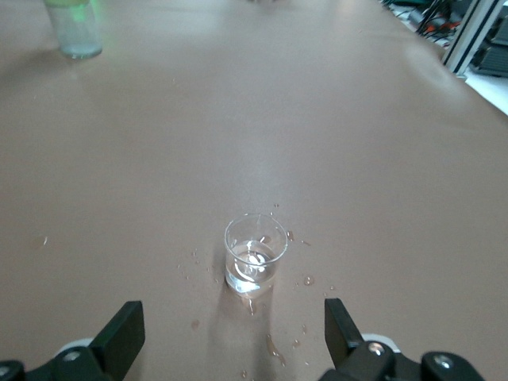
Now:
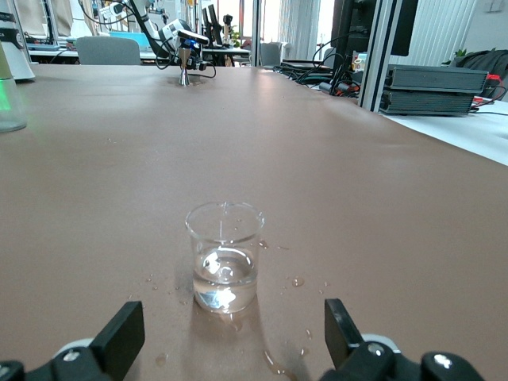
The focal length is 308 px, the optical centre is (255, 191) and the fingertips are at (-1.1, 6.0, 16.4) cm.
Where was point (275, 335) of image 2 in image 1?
[279, 323]
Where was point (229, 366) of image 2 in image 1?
[240, 342]
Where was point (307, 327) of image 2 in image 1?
[305, 322]
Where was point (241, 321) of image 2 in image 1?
[256, 307]
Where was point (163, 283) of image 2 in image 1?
[204, 259]
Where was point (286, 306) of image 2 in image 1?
[294, 301]
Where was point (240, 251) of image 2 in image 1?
[263, 256]
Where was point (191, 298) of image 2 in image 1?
[223, 278]
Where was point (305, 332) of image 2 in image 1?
[302, 327]
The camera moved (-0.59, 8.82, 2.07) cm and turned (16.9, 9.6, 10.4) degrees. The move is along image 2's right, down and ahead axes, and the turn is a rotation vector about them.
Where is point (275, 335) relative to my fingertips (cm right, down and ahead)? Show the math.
Same point in image 1: (279, 323)
Lens distortion: small
Corrected for the turn = (279, 323) rotated by (-16.9, -9.6, -10.4) degrees = (264, 445)
Disparity in y = 445 - 335 = 110 px
Pixels from centre = 445 - 191 = 254 px
Depth = (focal length · move down - pixels from centre · move ahead) / disparity = (308 · 8.82 - 254 · 2.07) / 110 = (2716.56 - 525.78) / 110 = 2190.78 / 110 = 19.9 cm
Right of the camera = (x - centre x) · depth / focal length = (275 - 255) · 19.9 / 308 = 1.3 cm
Down from the camera = (y - centre y) · depth / focal length = (335 - 191) · 19.9 / 308 = 9.3 cm
Offset = (right, down, depth) - fingertips = (1.3, 9.3, 19.9) - (-1.1, 6.0, 16.4) = (2.4, 3.3, 3.5) cm
Would closing now pinch that exact spot? no
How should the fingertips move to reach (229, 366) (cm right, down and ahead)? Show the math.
Same point in image 1: (240, 342)
Lens distortion: small
Corrected for the turn = (240, 342) rotated by (-16.9, -9.6, -10.4) degrees = (222, 488)
Disparity in y = 488 - 366 = 122 px
Pixels from centre = 488 - 191 = 297 px
Depth = (focal length · move down - pixels from centre · move ahead) / disparity = (308 · 8.82 - 297 · 2.07) / 122 = (2716.56 - 614.79) / 122 = 2101.77 / 122 = 17.2 cm
Right of the camera = (x - centre x) · depth / focal length = (229 - 255) · 17.2 / 308 = -1.5 cm
Down from the camera = (y - centre y) · depth / focal length = (366 - 191) · 17.2 / 308 = 9.8 cm
Offset = (right, down, depth) - fingertips = (-1.5, 9.8, 17.2) - (-1.1, 6.0, 16.4) = (-0.4, 3.8, 0.8) cm
Would closing now pinch that exact spot? no
